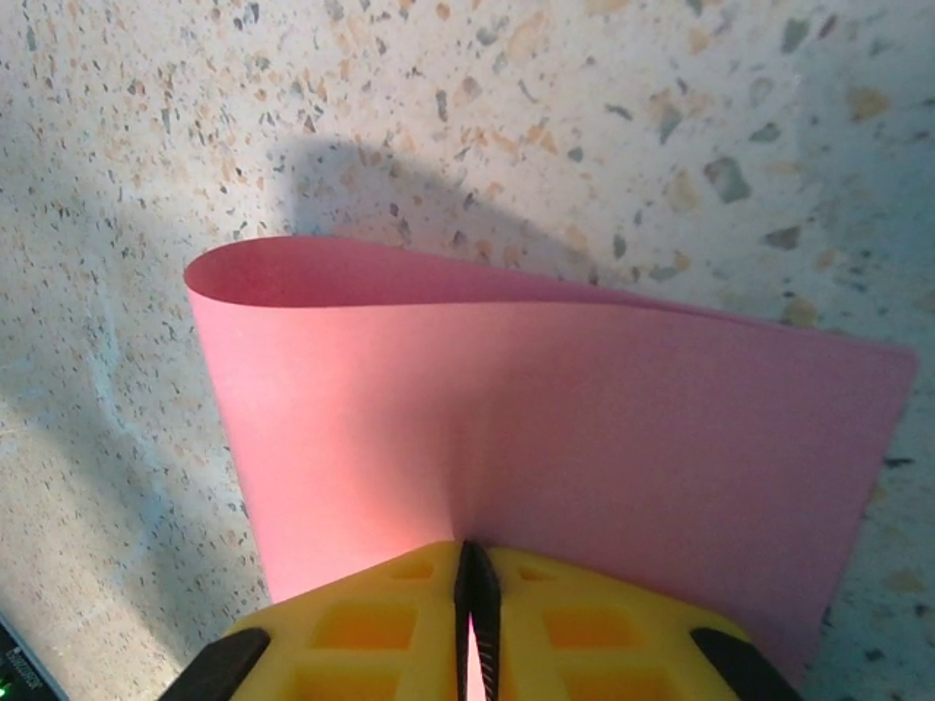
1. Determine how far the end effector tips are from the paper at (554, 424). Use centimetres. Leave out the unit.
3
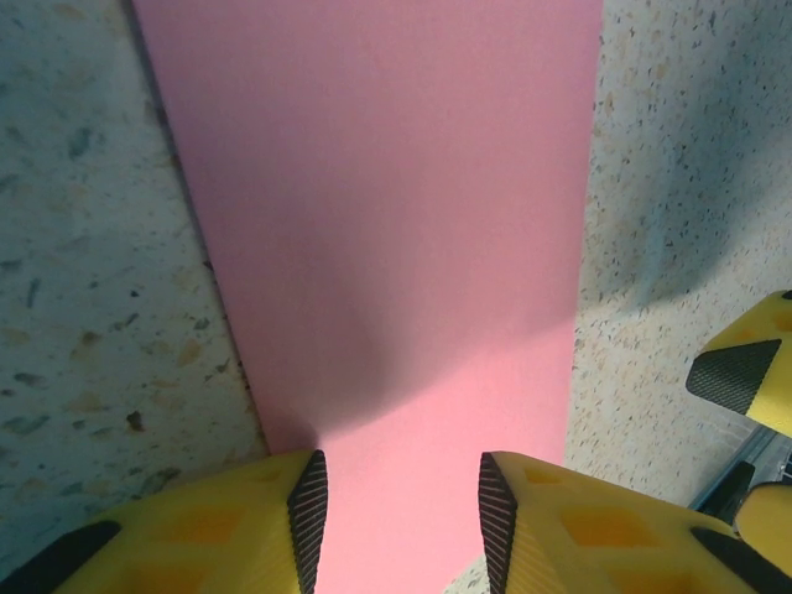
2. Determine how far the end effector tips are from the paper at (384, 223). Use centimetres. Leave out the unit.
5
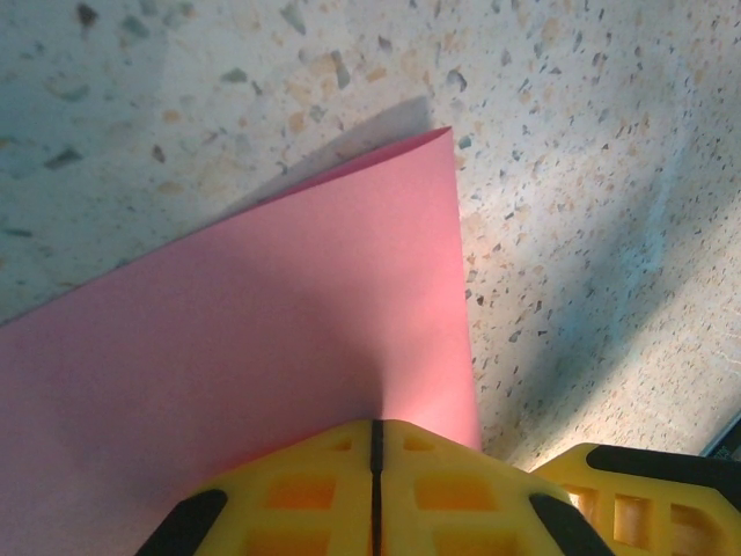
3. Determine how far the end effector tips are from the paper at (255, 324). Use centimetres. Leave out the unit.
4
